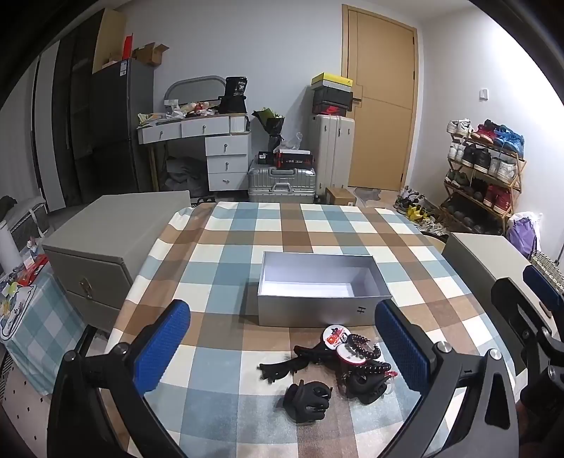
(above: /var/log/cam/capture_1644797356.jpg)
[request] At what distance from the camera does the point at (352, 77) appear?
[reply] Looks like 1.61 m.
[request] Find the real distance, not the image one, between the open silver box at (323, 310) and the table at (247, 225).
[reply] Roughly 0.33 m in a straight line.
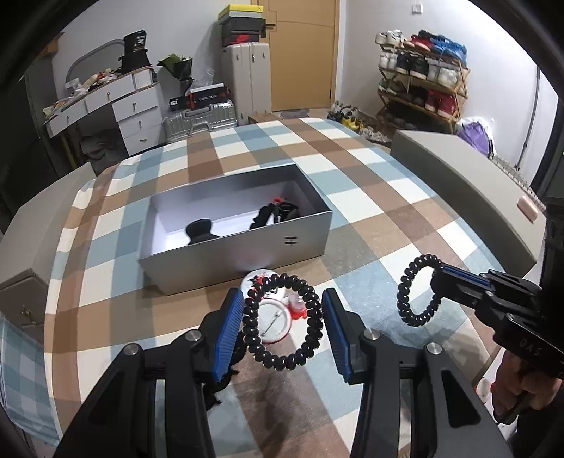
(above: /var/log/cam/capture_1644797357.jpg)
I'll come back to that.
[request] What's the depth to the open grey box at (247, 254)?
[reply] Approximately 0.20 m.
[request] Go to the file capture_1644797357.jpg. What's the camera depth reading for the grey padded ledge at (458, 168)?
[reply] Its depth is about 0.31 m.
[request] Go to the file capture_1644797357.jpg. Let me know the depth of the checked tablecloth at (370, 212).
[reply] 0.29 m from the camera.
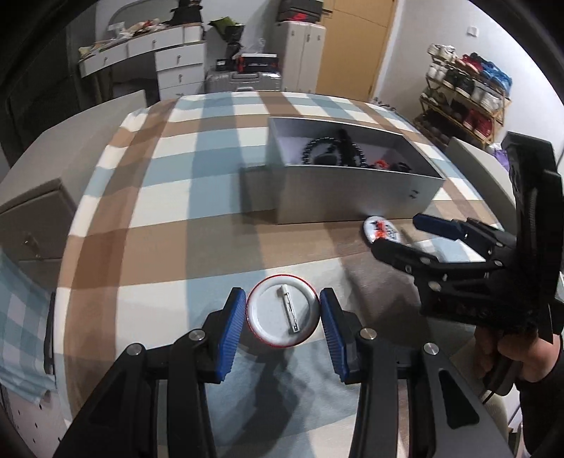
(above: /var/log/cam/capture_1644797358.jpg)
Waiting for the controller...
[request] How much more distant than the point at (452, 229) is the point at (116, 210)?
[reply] The point at (116, 210) is farther by 0.03 m.
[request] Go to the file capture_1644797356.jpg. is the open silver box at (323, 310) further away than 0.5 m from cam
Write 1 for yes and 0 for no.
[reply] 0
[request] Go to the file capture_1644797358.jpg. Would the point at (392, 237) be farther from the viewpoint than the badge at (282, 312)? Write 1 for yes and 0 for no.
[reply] 1
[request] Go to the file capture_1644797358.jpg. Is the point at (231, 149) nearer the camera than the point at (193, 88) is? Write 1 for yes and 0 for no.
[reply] 1
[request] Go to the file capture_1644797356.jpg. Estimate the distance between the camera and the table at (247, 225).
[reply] Estimated at 0.54 m.
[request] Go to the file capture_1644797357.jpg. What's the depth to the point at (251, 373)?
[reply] Looks like 0.16 m.
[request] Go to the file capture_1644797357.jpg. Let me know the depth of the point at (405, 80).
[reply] Its depth is about 1.05 m.
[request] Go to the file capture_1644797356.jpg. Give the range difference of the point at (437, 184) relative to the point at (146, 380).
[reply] The gap is 1.66 m.
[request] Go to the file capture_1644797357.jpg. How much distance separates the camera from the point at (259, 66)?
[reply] Its depth is about 1.15 m.
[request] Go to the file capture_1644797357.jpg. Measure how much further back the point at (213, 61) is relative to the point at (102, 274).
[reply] By about 1.11 m.
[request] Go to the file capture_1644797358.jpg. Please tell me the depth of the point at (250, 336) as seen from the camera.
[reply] Its depth is about 0.14 m.
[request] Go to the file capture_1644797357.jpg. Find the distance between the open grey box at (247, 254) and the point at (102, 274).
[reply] Estimated: 0.21 m.
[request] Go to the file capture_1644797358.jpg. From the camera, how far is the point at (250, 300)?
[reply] It's roughly 0.12 m from the lens.
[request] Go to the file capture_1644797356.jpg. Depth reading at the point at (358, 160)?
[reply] The depth is 2.10 m.
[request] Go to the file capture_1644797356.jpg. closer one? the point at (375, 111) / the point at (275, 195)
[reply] It looks like the point at (275, 195) is nearer.
